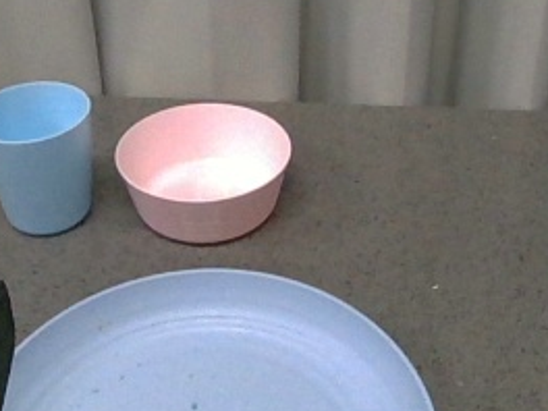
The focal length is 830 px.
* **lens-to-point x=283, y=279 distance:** 473 mm.
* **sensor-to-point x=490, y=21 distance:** 679 mm.
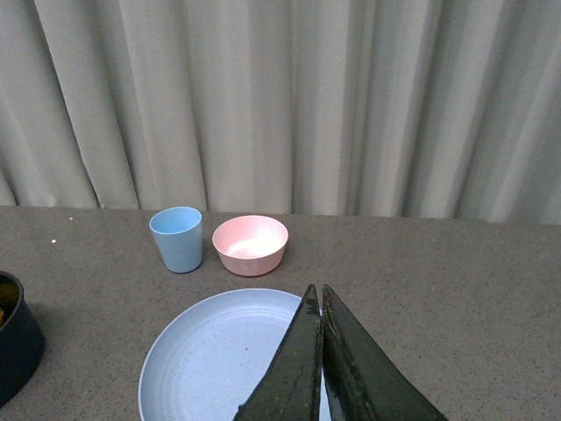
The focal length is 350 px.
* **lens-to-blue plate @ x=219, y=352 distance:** 410 mm.
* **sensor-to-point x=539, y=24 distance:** 523 mm.
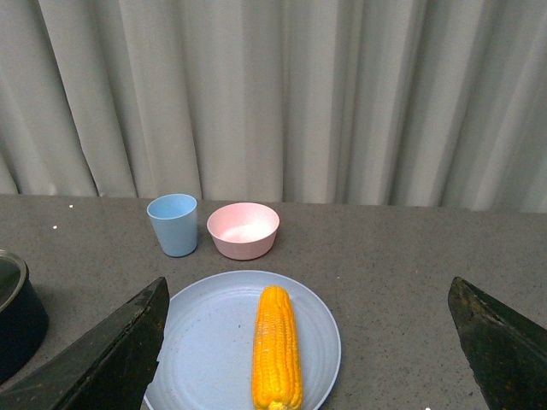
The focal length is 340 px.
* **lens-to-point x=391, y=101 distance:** 598 mm.
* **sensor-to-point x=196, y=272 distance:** 526 mm.
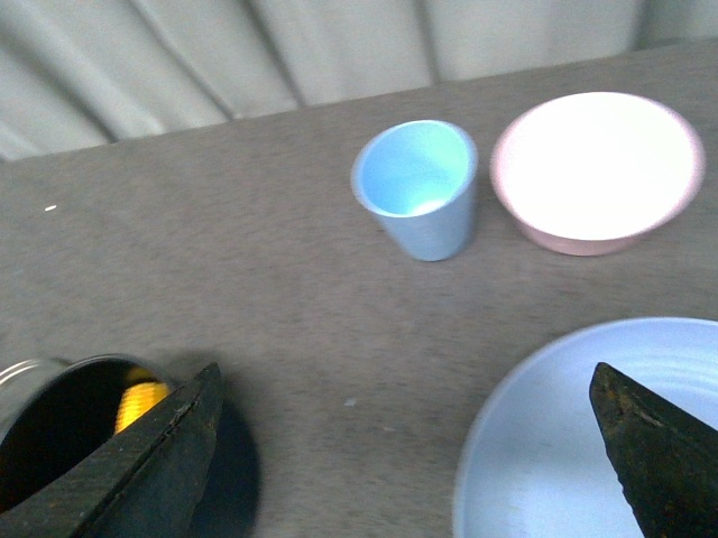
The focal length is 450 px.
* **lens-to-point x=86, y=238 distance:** 483 mm.
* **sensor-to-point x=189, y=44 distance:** 397 mm.
